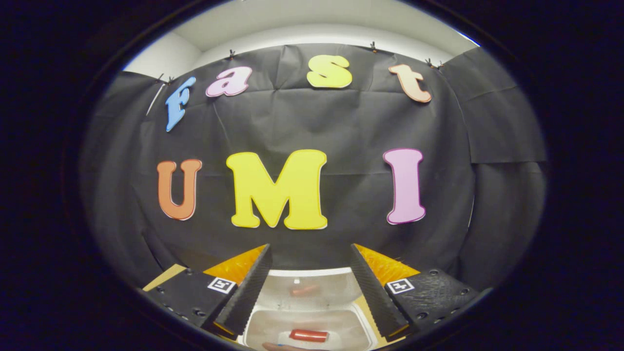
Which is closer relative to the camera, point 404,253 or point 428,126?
point 428,126

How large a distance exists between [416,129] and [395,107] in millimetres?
127

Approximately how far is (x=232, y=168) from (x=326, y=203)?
357 mm

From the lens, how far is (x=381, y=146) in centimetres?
50.3

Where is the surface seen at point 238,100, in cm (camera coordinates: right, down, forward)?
(-30.6, -36.7, 49.7)

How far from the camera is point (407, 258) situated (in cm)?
52.4

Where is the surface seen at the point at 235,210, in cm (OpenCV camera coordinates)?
(-28.5, 12.3, 50.6)

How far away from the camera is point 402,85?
0.476m

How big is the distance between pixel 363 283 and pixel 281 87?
2.251ft

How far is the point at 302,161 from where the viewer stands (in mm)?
507

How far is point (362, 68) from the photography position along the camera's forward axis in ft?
1.652

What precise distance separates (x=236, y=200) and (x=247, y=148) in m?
0.211

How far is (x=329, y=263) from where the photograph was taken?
1.671ft

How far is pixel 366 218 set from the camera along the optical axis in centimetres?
50.3

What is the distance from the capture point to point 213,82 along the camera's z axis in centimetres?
48.4

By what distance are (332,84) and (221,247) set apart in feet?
2.846

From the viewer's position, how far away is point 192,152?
48.8 cm

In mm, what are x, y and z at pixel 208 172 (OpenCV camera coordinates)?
(-398, -35, 494)

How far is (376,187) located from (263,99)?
562 millimetres
